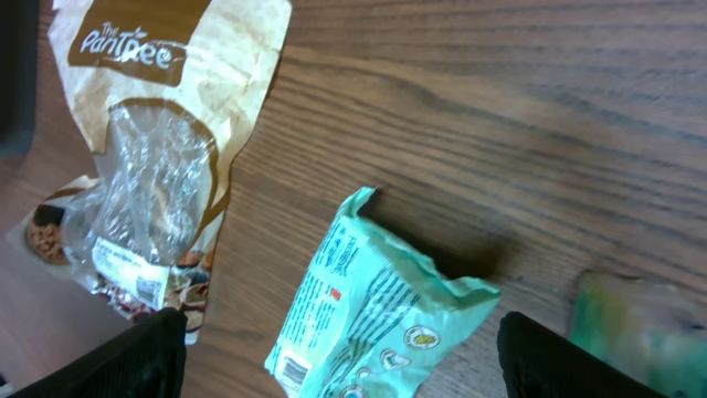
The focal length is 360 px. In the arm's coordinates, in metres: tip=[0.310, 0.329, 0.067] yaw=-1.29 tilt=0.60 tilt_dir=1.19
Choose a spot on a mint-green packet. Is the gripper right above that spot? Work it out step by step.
Mint-green packet: pixel (381, 315)
Spot straight below the gripper: (401, 288)
Error right in the picture ~ -0.008 m
Error up in the picture ~ -0.012 m
Picture right, in the arm's axes = (cos(yaw), sin(yaw)) = (cos(-1.29), sin(-1.29)) = (0.277, -0.961)
Picture up, in the arm's axes = (-sin(yaw), cos(yaw)) = (0.961, 0.277)
Move = error right * picture right + error up * picture up = -0.008 * (0.277, -0.961) + (-0.012) * (0.961, 0.277) = (-0.014, 0.004) m
Goal = tip + move = (0.310, 0.329) + (-0.014, 0.004) = (0.296, 0.333) m
Length of the move = sqrt((-0.014)**2 + 0.004**2) = 0.015 m
Lined up (within 0.02 m)? 0.015 < 0.02, so yes
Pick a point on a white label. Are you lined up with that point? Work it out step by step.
White label: pixel (124, 266)
Spot straight below the gripper: (401, 288)
Error right in the picture ~ -0.176 m
Error up in the picture ~ -0.017 m (as if seen from straight overhead; perspective puts the point's pixel above the landing spot)
Picture right, in the arm's axes = (cos(yaw), sin(yaw)) = (cos(-1.29), sin(-1.29)) = (0.277, -0.961)
Picture up, in the arm's axes = (-sin(yaw), cos(yaw)) = (0.961, 0.277)
Move = error right * picture right + error up * picture up = -0.176 * (0.277, -0.961) + (-0.017) * (0.961, 0.277) = (-0.065, 0.164) m
Goal = tip + move = (0.310, 0.329) + (-0.065, 0.164) = (0.245, 0.493) m
Length of the move = sqrt((-0.065)**2 + 0.164**2) = 0.176 m
Lined up (within 0.02 m)? 0.176 >= 0.02, so no
